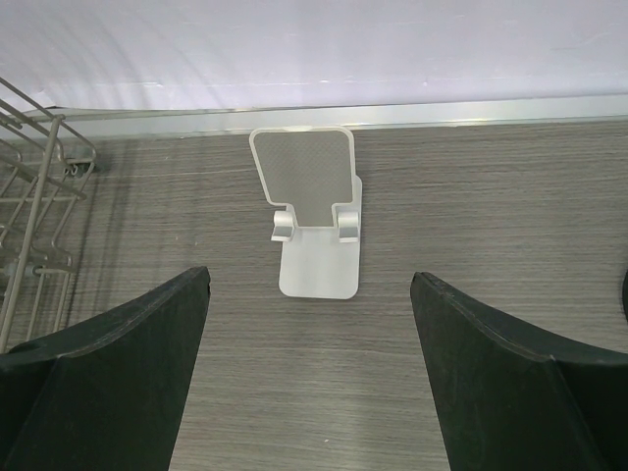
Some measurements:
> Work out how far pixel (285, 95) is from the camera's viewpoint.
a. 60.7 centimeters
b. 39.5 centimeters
b
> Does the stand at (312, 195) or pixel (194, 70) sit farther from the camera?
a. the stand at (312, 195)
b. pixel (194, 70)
b
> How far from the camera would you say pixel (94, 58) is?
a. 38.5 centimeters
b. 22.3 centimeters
a
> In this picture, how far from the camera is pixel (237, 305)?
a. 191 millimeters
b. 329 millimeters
b
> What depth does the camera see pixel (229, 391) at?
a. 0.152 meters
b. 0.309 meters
b
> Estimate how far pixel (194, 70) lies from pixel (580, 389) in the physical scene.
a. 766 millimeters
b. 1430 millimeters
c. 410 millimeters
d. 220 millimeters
c
